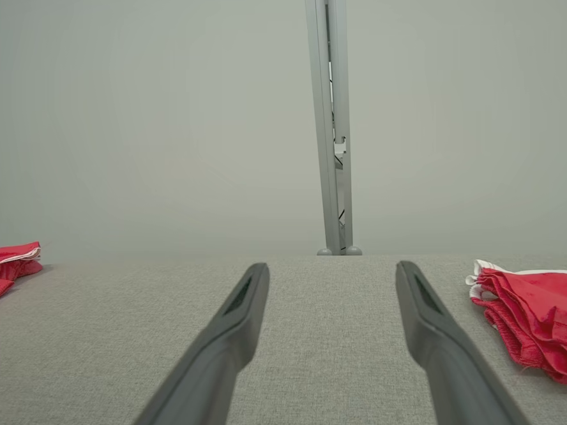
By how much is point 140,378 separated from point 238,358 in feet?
0.80

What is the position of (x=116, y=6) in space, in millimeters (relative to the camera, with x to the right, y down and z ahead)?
(-323, -401, 691)

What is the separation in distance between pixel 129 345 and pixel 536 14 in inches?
31.29

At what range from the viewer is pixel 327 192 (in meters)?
0.72

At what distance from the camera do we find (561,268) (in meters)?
0.36

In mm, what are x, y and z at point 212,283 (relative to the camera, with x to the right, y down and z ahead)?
(-91, 93, 419)

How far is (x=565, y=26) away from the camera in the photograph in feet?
1.69

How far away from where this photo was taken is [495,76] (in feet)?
1.87

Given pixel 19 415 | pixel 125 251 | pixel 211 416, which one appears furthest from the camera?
pixel 125 251

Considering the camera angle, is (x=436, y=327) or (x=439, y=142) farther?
(x=439, y=142)

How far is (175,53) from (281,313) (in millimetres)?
597

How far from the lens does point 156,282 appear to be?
448mm

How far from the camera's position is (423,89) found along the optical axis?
23.95 inches

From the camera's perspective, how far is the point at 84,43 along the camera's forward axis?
731 mm

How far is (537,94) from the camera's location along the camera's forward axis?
0.56 meters

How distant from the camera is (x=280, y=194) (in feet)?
2.45

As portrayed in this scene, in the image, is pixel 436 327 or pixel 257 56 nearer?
pixel 436 327

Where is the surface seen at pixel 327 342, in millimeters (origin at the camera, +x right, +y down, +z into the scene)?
(39, 119, 277)

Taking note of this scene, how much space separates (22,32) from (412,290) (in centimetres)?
97.3

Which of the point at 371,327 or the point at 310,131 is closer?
the point at 371,327

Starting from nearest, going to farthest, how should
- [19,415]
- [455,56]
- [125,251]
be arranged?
[19,415], [455,56], [125,251]

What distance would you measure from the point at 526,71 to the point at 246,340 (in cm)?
72.5

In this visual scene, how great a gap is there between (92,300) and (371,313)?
1.129 ft
